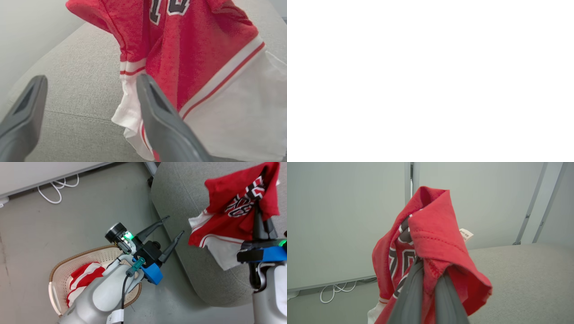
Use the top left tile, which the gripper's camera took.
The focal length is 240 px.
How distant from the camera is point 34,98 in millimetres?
83

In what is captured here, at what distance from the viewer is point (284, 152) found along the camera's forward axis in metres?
0.283

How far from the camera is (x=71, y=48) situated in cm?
49.9

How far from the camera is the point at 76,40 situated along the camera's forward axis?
0.543m

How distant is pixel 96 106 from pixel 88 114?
17 mm

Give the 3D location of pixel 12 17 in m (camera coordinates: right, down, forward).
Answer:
(-0.446, -0.218, 0.724)

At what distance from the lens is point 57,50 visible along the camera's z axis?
1.730 ft

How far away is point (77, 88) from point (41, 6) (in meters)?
0.666

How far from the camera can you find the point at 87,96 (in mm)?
362

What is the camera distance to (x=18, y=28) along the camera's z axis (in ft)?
2.488

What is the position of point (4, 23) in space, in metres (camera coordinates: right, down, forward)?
(-0.454, -0.188, 0.688)

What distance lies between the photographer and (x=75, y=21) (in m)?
1.157

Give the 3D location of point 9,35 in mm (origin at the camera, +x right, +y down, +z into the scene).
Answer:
(-452, -154, 715)

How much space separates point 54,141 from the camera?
0.356 m
